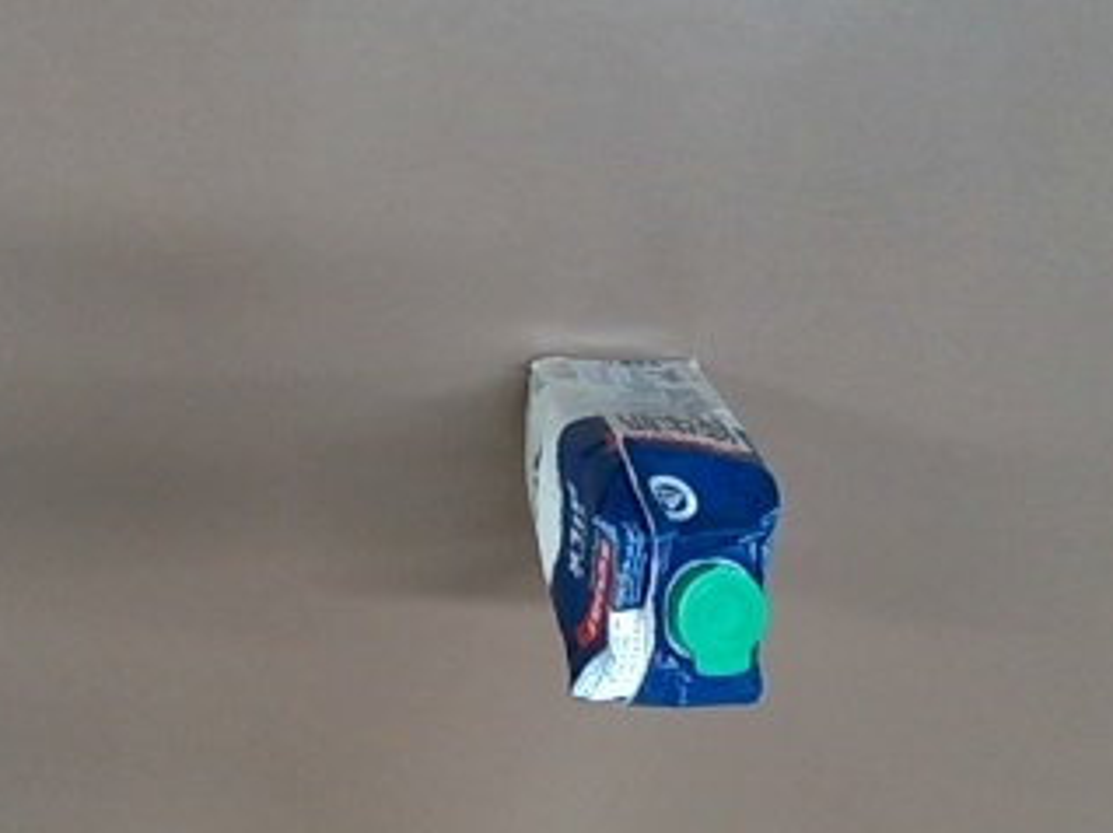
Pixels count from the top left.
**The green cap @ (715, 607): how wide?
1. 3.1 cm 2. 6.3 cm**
1. 3.1 cm

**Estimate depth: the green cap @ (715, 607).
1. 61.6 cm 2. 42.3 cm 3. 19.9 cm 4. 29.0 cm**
2. 42.3 cm

